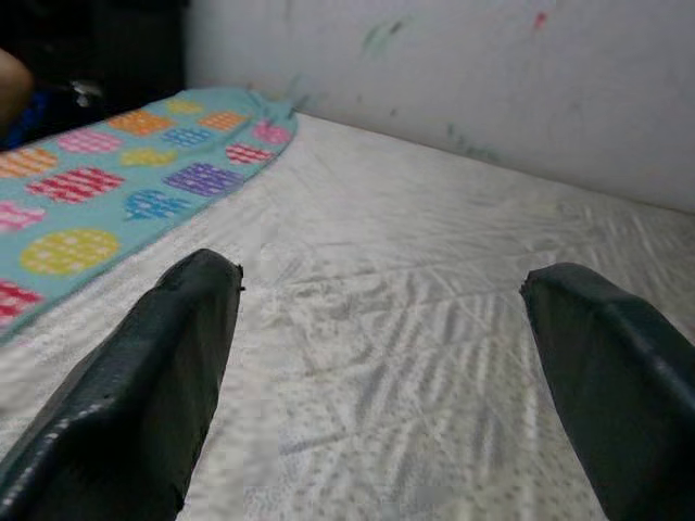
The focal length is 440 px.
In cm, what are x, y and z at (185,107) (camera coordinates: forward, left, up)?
(124.9, 45.9, 42.2)

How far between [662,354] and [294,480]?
450mm

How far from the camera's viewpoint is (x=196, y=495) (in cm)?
42.4

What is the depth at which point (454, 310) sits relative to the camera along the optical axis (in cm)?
70.8

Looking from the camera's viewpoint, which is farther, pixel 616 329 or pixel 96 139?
pixel 96 139

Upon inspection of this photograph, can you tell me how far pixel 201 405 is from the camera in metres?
0.080

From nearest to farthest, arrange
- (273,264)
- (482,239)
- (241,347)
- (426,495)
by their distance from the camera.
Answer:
(426,495)
(241,347)
(273,264)
(482,239)

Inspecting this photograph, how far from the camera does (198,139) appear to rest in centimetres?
110.3

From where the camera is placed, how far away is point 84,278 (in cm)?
65.2

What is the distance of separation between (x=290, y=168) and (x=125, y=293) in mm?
523

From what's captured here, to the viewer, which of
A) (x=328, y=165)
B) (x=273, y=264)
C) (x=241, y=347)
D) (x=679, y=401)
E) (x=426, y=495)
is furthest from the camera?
(x=328, y=165)

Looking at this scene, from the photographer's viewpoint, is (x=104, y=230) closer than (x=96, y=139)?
Yes

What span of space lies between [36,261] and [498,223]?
866mm

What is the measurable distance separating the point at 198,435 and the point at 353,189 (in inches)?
37.22

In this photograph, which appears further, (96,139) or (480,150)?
(480,150)

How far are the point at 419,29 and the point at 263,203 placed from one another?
2.349ft

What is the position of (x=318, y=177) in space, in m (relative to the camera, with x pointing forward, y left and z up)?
(1.034, 0.068, 0.186)

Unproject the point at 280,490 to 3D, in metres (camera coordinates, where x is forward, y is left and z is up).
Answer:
(0.439, 0.066, -0.231)

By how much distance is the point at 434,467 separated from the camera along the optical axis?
0.483 meters

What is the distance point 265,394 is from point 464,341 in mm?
299

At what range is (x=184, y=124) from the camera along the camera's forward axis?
3.816 ft

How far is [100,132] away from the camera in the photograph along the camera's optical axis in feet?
3.458

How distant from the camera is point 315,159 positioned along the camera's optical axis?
44.08 inches
